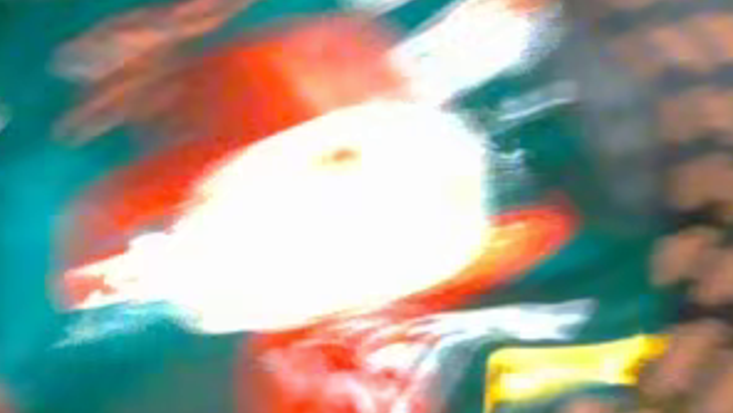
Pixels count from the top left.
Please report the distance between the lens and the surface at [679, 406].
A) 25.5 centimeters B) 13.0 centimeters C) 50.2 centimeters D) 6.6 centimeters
A) 25.5 centimeters
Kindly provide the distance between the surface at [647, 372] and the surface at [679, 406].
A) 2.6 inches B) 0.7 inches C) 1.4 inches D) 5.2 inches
B) 0.7 inches
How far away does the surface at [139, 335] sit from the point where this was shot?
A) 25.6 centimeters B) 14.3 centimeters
A) 25.6 centimeters
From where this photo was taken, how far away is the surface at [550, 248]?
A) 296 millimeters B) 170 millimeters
A) 296 millimeters
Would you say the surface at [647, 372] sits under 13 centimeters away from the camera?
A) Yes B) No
B) No
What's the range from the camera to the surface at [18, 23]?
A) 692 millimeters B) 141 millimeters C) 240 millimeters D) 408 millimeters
C) 240 millimeters
